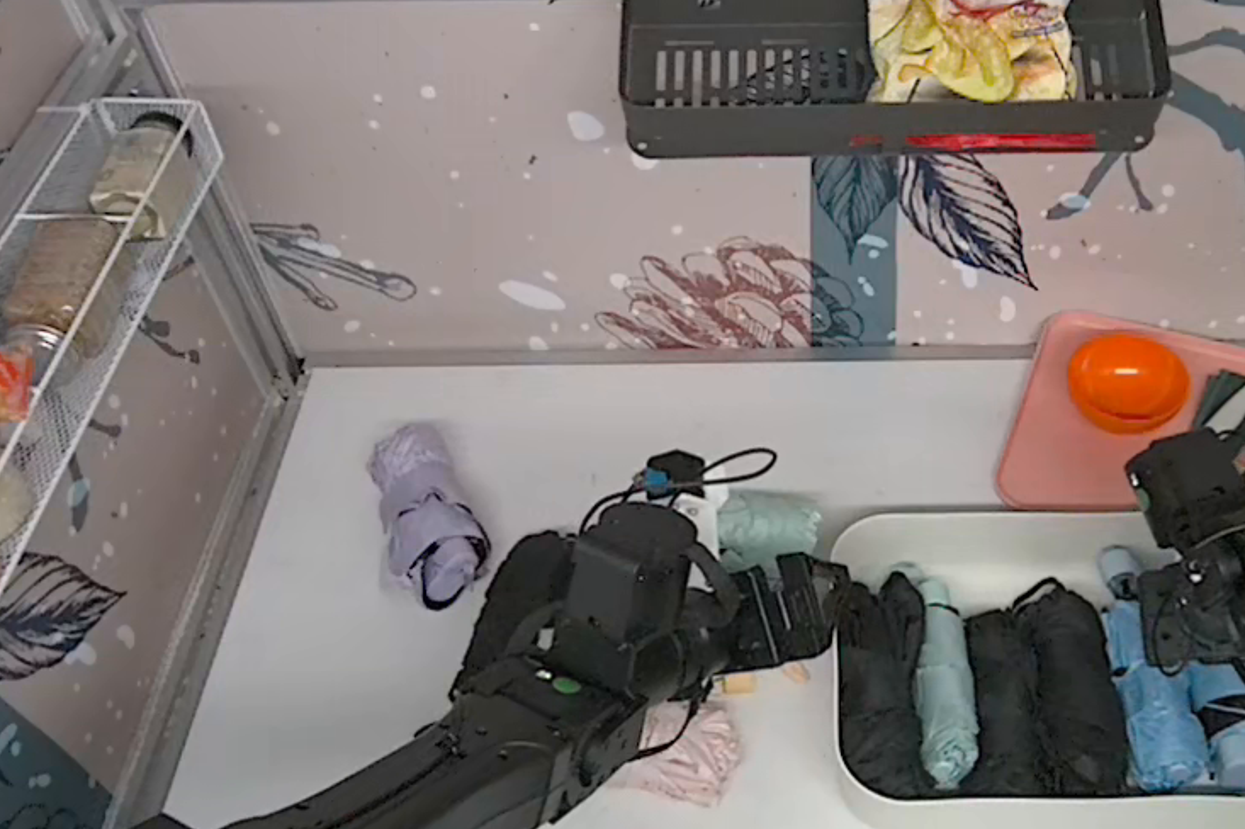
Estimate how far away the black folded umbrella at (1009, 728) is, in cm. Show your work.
Actual span: about 9.6 cm
Endpoints: (1009, 665), (1009, 792)
Apparent span = 792 - 665 = 127 px
Focal length: about 1230 px
Distance = focal length * actual span / apparent span = 1230 * 9.6 / 127 = 93.0 cm
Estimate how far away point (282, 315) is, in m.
1.24
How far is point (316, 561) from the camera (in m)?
1.07
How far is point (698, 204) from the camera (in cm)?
115.8
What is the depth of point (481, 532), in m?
1.05
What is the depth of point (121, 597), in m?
1.01
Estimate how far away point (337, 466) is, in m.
1.16
